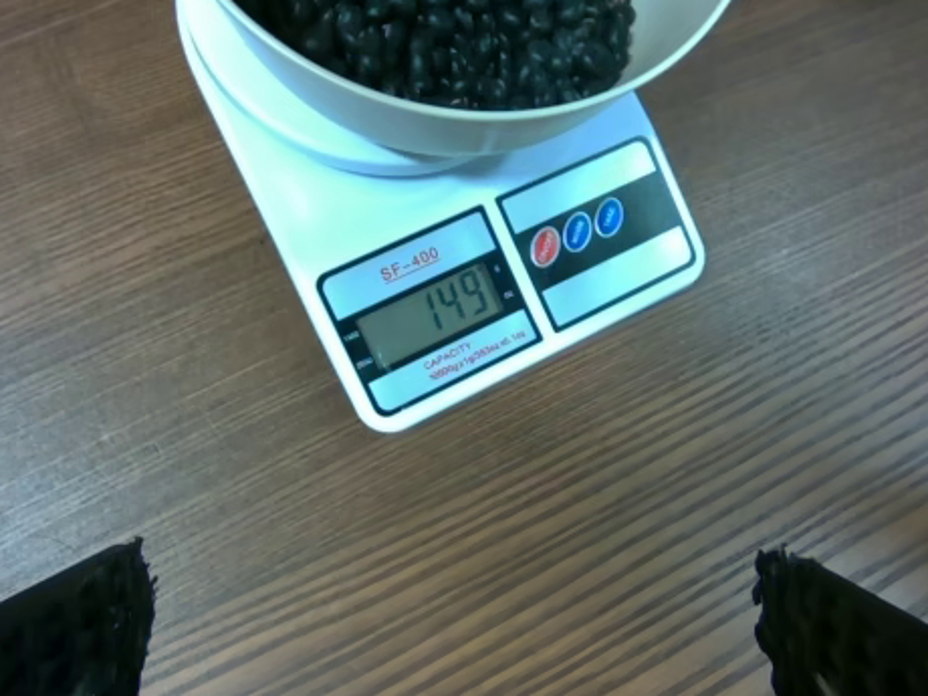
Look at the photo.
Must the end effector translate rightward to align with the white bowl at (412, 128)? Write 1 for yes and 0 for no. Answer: 0
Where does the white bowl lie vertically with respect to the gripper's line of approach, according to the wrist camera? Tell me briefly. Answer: 2.0 in up.
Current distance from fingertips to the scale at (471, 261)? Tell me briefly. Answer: My estimate: 6.4 in.
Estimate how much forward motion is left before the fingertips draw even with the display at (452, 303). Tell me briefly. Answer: That'd be 6.1 in.
